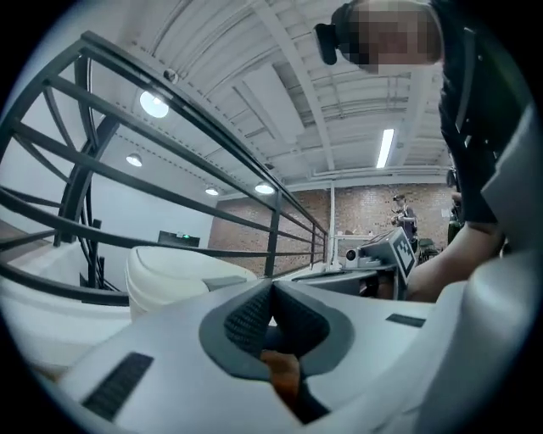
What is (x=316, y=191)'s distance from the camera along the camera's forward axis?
5.105 m

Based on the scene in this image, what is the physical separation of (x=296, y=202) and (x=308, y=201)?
3.781 m

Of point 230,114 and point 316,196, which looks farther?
point 316,196

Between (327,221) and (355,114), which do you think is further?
(327,221)

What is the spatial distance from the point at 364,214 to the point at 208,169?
4.924m

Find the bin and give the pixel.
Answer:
(181,274)

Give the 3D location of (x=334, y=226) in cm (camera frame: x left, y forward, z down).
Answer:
(-227.6, 436.3, 39.1)

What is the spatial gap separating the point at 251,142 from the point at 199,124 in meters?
3.723

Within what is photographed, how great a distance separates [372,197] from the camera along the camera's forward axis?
12.946 ft

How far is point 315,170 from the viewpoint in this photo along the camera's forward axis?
181.61 inches

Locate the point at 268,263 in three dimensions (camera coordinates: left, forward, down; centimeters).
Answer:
(3.1, 113.7, 43.6)

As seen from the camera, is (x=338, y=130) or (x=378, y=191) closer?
(x=338, y=130)

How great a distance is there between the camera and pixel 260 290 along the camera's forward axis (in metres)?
0.087

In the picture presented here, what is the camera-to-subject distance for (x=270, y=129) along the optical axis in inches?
114.88

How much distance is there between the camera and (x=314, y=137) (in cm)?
325.1

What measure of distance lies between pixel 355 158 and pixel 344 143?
34.27 inches

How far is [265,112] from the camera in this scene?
7.977 feet

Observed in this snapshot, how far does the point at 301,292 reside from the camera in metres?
0.080
